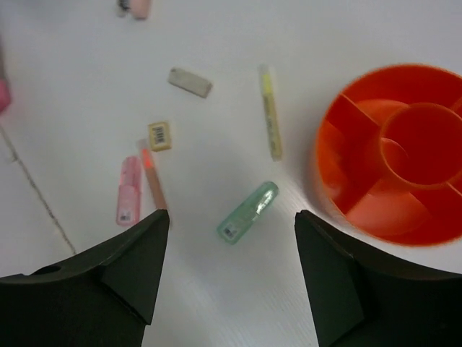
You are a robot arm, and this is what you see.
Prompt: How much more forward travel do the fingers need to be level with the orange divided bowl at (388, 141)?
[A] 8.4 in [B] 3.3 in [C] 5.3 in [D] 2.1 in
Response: [C] 5.3 in

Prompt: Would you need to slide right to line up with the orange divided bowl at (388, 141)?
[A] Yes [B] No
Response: [A] Yes

